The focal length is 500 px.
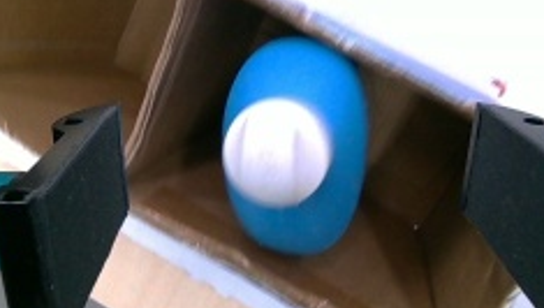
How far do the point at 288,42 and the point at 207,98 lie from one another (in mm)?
95

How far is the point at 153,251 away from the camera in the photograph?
41.7 cm

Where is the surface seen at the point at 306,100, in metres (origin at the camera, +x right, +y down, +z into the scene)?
(0.010, -0.017, 0.155)

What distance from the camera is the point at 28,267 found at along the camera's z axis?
0.232 ft

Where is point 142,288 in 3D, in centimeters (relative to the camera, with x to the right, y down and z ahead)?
(-11.0, 11.3, 42.8)

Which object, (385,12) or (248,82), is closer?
(248,82)

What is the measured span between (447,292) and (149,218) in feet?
0.46

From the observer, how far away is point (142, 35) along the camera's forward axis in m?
0.35

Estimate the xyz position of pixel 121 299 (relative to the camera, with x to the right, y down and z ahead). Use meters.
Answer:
(-0.130, 0.125, 0.435)

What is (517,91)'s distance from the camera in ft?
1.03

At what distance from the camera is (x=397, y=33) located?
1.052ft

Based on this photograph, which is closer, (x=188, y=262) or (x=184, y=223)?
(x=184, y=223)

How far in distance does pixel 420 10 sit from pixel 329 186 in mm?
190

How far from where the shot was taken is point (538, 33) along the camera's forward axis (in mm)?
303

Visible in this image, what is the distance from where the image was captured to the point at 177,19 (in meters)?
0.18

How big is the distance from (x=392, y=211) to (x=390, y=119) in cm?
6.2

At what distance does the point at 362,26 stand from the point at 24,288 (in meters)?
0.29

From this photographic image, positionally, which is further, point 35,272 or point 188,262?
point 188,262

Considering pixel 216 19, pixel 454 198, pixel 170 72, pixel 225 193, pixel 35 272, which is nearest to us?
pixel 35 272

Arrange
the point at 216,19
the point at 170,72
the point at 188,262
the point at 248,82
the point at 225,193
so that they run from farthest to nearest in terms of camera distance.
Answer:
the point at 188,262 → the point at 225,193 → the point at 216,19 → the point at 170,72 → the point at 248,82

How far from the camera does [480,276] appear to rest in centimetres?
21.2

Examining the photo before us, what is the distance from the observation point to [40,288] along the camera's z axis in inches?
2.84

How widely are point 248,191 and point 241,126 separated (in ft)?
0.07
